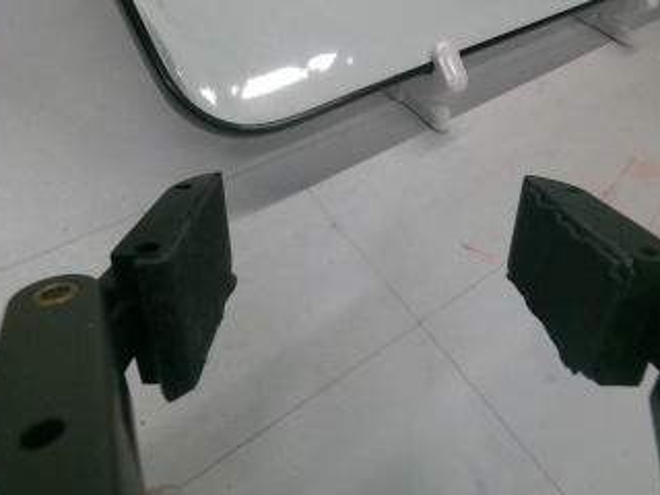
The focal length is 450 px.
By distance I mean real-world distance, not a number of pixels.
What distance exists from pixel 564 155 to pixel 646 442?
13.3 cm

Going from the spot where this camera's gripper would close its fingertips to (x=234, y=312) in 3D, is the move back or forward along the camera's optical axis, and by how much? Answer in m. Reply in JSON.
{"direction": "forward", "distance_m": 0.044}

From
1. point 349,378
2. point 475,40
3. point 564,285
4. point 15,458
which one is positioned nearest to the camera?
point 15,458

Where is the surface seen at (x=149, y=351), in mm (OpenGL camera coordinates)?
(-33, -19, -82)

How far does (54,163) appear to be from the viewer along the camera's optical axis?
0.597ft

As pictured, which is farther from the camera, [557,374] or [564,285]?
[557,374]

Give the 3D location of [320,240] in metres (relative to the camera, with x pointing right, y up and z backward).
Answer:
(-0.003, 0.003, -0.172)

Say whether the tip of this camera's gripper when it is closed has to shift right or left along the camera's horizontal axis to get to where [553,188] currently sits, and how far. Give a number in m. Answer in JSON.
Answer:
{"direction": "right", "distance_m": 0.041}

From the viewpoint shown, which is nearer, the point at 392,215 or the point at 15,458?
the point at 15,458

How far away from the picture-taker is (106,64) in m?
0.221

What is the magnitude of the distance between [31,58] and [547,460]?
27.4 cm

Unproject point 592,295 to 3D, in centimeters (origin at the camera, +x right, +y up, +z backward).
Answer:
(4.8, -0.9, -8.0)

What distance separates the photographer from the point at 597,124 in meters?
0.233

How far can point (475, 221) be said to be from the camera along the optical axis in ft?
0.609

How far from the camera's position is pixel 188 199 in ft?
0.313

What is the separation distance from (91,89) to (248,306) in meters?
0.137

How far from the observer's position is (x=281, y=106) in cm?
16.1

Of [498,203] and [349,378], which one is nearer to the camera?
[349,378]

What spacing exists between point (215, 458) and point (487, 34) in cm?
20.8

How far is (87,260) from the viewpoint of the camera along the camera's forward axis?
0.516 ft

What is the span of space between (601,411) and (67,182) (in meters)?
0.211

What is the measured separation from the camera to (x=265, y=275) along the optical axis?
161 millimetres

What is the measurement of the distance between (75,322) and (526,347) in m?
0.140

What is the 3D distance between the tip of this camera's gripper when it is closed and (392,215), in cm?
7.8

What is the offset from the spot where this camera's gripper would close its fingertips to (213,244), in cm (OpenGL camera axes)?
(-3.4, -0.4, 0.7)

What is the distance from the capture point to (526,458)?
133mm

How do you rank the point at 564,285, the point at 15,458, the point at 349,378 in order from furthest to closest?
the point at 349,378 → the point at 564,285 → the point at 15,458
